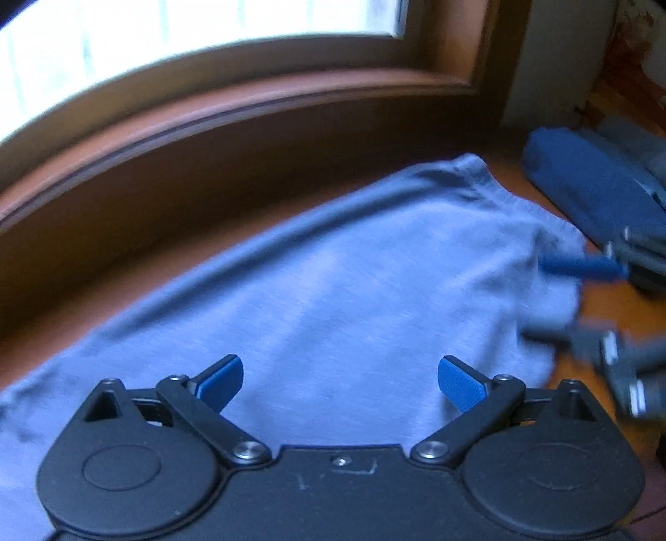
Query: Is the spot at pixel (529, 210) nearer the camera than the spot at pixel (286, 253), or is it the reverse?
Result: the spot at pixel (286, 253)
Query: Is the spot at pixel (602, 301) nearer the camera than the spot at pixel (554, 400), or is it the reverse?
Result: the spot at pixel (554, 400)
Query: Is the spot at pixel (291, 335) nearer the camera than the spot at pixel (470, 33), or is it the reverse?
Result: the spot at pixel (291, 335)
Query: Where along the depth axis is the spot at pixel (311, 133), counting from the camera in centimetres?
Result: approximately 30.8 cm
